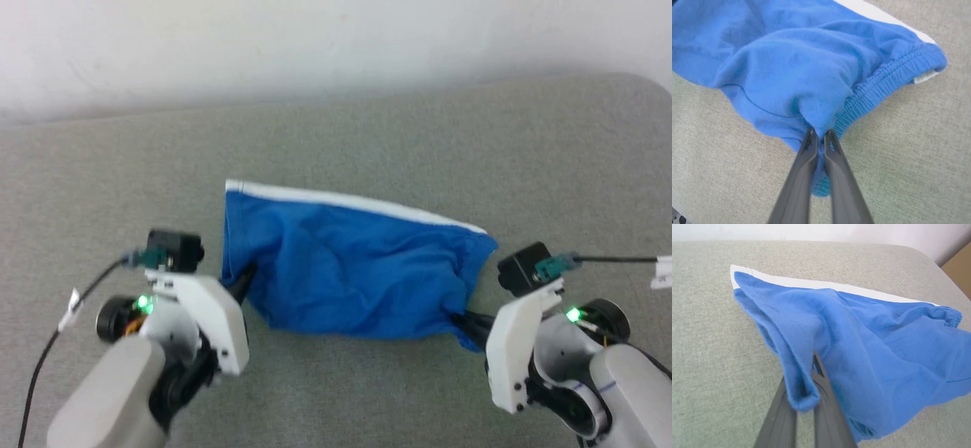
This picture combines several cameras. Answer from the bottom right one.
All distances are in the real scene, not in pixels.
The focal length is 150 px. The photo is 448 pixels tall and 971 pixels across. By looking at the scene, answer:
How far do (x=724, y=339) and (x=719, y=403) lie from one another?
0.196ft

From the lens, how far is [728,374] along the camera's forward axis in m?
0.133

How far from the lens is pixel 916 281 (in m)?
0.329

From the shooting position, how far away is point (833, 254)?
29.2 centimetres

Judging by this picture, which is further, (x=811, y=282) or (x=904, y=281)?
(x=904, y=281)

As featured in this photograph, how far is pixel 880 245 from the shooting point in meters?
0.382

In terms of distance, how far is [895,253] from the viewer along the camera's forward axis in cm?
37.8

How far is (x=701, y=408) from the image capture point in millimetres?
116

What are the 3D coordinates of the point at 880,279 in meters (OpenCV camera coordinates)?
(0.109, -0.104, 0.287)

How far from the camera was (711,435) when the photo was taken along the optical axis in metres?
0.111

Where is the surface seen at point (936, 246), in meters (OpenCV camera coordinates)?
(0.540, -0.419, 0.719)

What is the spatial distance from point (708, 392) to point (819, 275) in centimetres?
20.8

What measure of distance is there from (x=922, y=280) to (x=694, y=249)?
429mm

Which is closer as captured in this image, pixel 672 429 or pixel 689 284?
pixel 672 429

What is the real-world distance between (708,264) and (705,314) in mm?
89

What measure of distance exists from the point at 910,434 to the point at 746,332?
0.205m

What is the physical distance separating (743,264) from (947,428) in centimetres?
34.3

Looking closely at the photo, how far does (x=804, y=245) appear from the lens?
283mm

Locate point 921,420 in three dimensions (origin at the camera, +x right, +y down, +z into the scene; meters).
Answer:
(0.113, 0.096, 0.180)

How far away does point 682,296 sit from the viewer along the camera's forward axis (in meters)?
0.156

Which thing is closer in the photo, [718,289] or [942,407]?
[718,289]

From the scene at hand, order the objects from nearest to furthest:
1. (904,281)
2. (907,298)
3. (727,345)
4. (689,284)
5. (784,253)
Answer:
1. (727,345)
2. (689,284)
3. (784,253)
4. (907,298)
5. (904,281)

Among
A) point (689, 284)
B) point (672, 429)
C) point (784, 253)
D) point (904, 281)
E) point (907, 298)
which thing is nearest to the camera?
point (672, 429)
